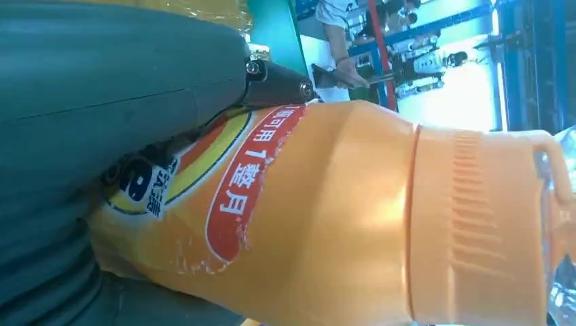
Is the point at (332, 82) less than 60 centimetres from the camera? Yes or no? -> No
